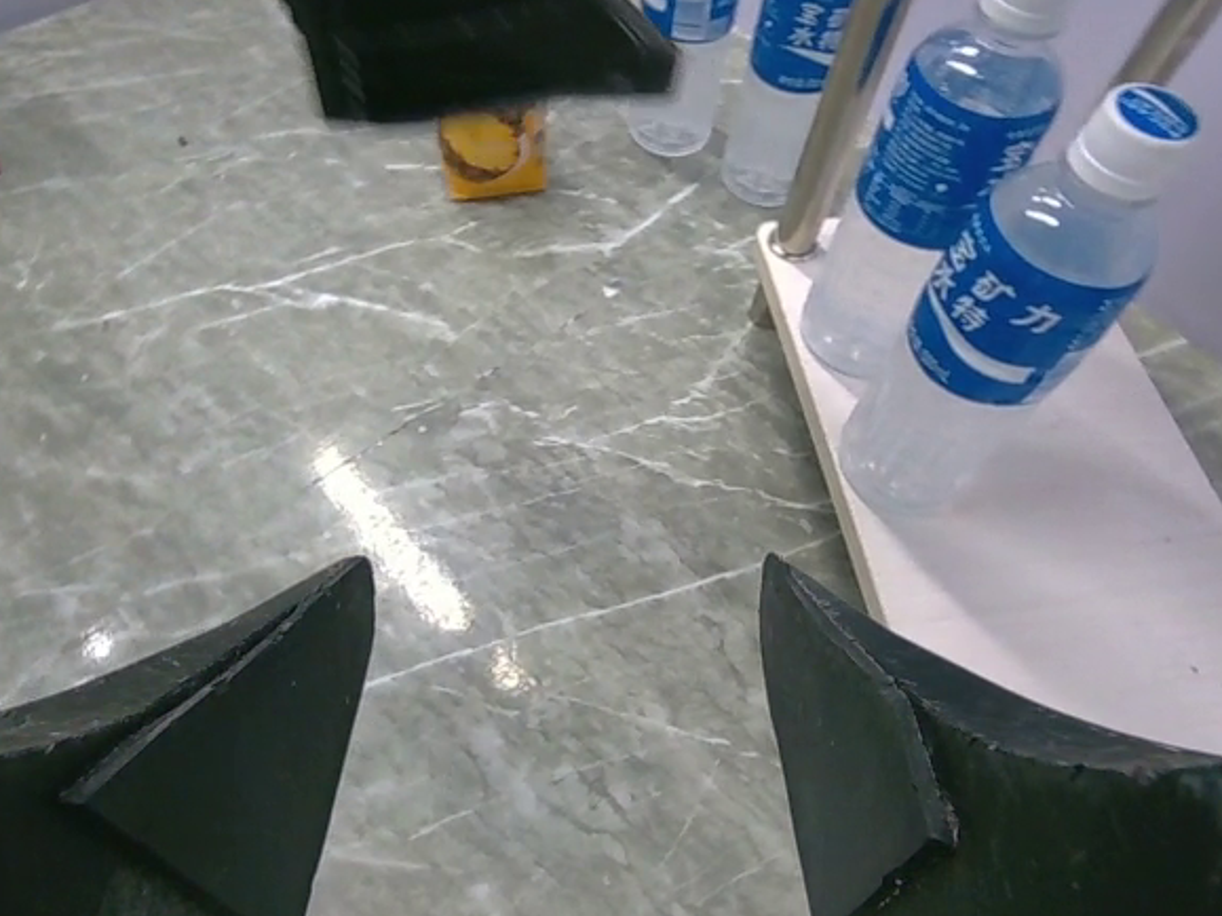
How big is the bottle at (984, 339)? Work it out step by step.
True size: about 20.7 cm
Edge pixels: (861, 495), (1178, 97)
Size in pixels = sqrt((1178 - 861)^2 + (495 - 97)^2) = 509 px
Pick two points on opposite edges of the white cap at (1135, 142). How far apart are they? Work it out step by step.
True size: about 2.8 cm
Edge pixels: (1093, 114), (1174, 168)
Size in pixels = sqrt((1174 - 1093)^2 + (168 - 114)^2) = 97 px
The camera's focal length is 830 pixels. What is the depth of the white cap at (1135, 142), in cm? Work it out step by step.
Distance = focal length * true size / size in pixels = 830 * 2.8 / 97 = 24.0 cm
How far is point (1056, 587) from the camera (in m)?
0.395
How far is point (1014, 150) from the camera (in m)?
0.324
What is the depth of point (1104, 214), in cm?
26.1
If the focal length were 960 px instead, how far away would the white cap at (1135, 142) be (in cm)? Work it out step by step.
Distance = focal length * true size / size in pixels = 960 * 2.8 / 97 = 27.7 cm
